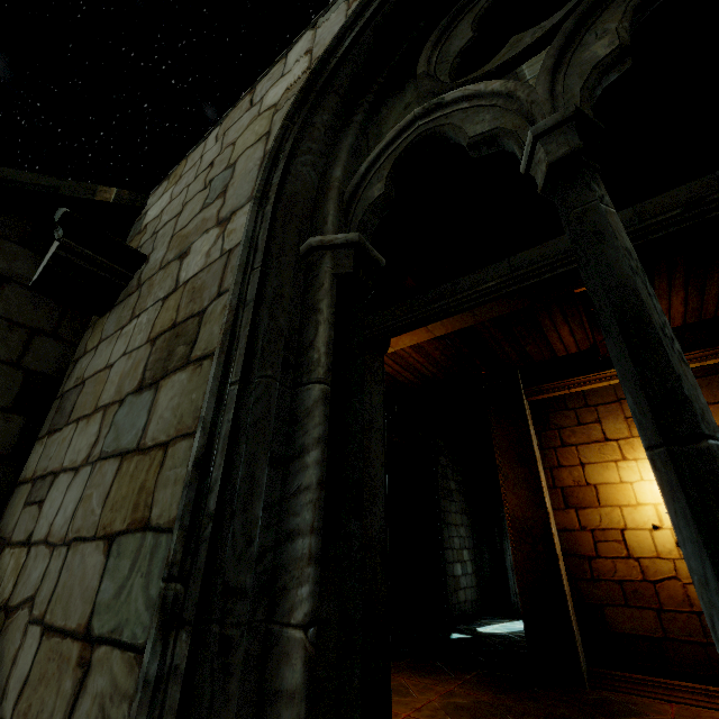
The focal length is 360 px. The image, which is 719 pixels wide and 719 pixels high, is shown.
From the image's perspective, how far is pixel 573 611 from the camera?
18.9ft

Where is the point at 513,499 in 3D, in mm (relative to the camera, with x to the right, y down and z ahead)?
(2857, 2587, 6648)

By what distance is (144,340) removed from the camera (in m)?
2.28

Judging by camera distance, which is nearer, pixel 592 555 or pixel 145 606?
pixel 145 606

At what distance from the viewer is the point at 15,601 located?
189cm

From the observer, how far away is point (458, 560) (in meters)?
11.1

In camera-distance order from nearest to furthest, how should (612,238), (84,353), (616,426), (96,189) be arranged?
(612,238)
(84,353)
(96,189)
(616,426)

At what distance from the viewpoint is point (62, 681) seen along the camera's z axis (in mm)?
1319

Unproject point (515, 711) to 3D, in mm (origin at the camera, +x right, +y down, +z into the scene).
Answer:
(1890, 4278, 4367)

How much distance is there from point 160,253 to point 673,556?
7776mm

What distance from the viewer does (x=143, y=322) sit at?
2.45 meters

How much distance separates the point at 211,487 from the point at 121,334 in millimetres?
1989

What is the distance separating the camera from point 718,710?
4.45 m

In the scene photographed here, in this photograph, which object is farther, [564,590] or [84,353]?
[564,590]

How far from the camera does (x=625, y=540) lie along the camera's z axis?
577 cm

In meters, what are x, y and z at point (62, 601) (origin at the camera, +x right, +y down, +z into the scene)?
(-1.30, 1.06, 1.57)

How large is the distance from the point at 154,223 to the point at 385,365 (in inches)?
202

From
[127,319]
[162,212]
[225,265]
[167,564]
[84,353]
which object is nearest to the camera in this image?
[167,564]

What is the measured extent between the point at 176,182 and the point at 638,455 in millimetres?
7808

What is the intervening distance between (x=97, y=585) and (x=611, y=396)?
25.5ft

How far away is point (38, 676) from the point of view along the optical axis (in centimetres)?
144

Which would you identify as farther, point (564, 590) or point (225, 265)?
point (564, 590)

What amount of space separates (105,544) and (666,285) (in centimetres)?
705
